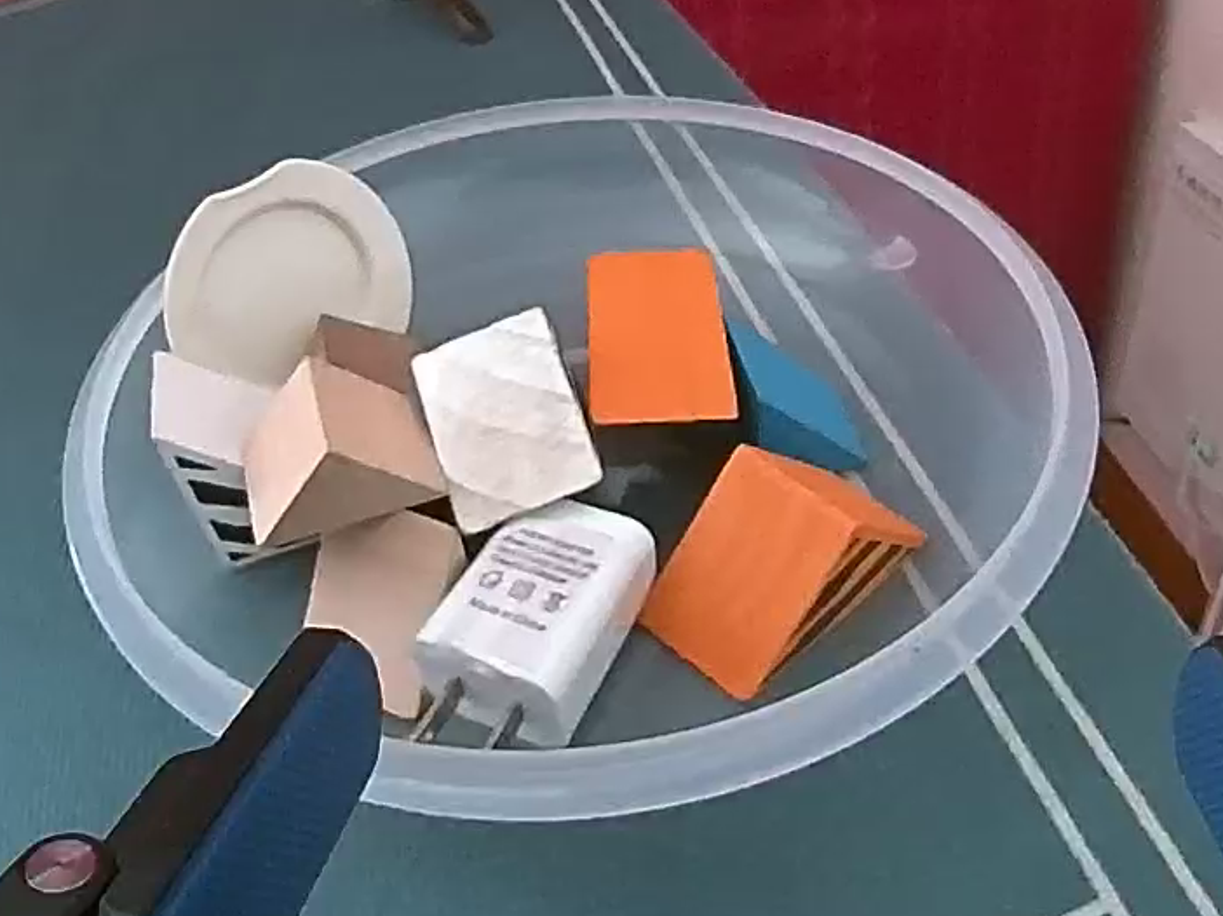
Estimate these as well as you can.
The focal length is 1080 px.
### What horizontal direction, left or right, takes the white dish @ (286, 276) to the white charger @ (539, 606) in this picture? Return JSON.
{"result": "right"}

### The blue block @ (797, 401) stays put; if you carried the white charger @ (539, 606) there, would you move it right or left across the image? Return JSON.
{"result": "right"}

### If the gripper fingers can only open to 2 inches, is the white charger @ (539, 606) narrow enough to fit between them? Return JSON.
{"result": true}

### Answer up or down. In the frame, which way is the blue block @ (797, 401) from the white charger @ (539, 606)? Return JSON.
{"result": "up"}

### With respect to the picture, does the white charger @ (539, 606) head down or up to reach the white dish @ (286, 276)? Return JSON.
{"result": "up"}

